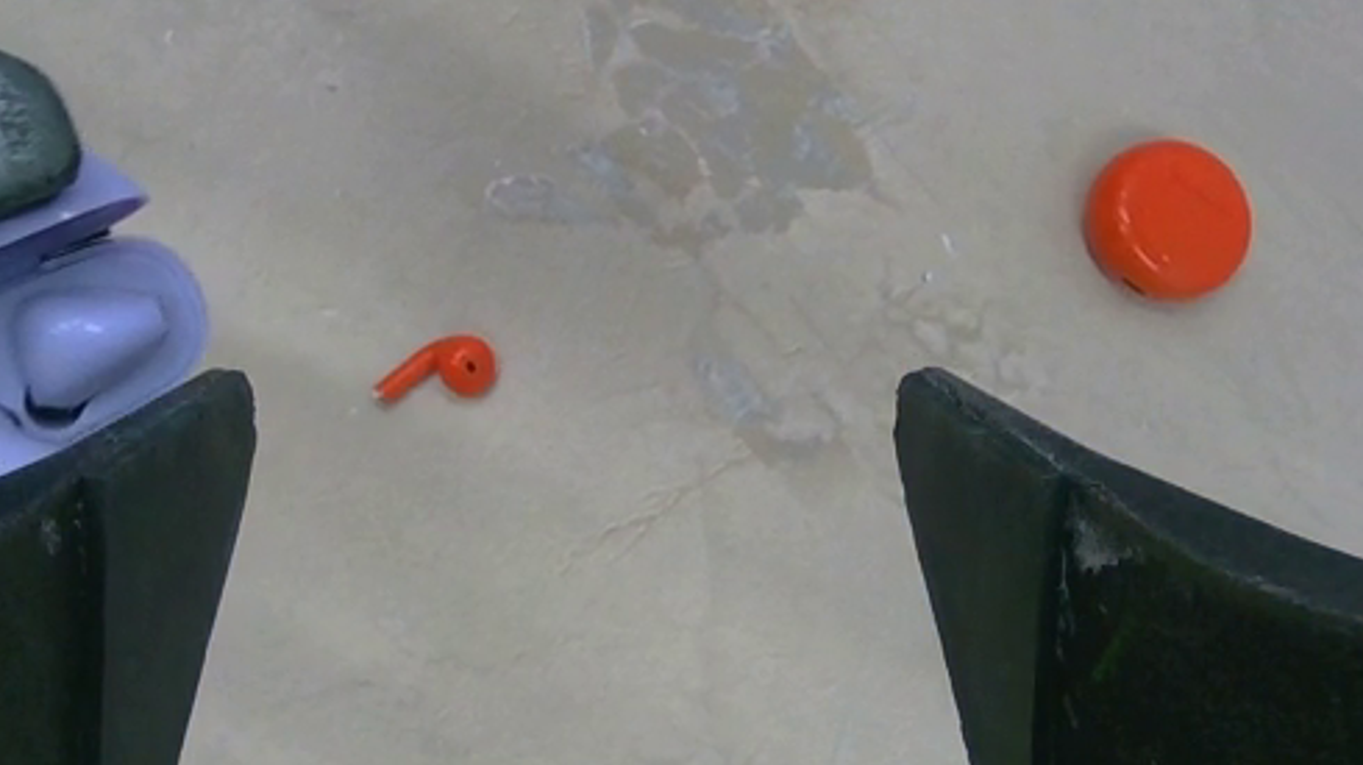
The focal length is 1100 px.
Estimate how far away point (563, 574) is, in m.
0.293
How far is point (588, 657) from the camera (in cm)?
29.1
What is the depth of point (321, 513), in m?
0.286
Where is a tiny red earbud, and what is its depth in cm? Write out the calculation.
Pixel: (460, 360)
Endpoints: (394, 370), (497, 364)
Apparent span = √((497 − 394)² + (370 − 364)²) = 103 px
Real span ≈ 2.7 cm
Depth = focal length × real span ÷ apparent span = 1100 × 2.7 ÷ 103 = 28.8 cm
